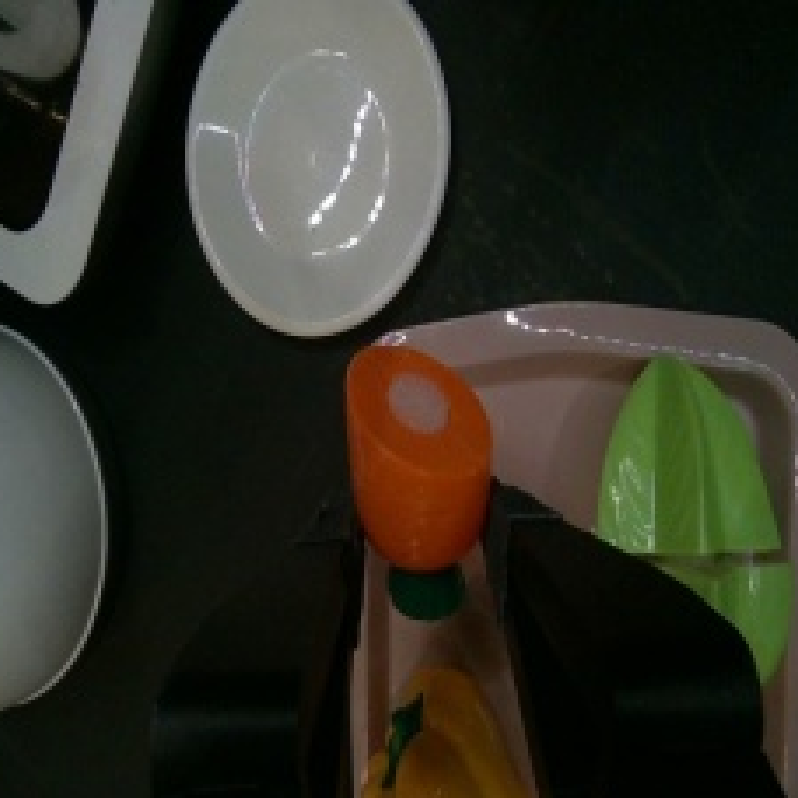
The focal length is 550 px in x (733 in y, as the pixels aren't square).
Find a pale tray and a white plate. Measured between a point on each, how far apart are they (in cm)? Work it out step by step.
Pale tray: at (761, 344), depth ≈ 17.3 cm
White plate: at (316, 159), depth ≈ 20.0 cm
Gap across the image ≈ 15.5 cm
Depth gap = 20.0 - 17.3 = 2.7 cm
Total distance = √(gap across the image² + depth gap²) = √(15.5² + 2.7²) = 15.7 cm
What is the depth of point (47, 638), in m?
0.197
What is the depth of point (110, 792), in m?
0.231
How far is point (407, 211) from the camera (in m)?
0.193
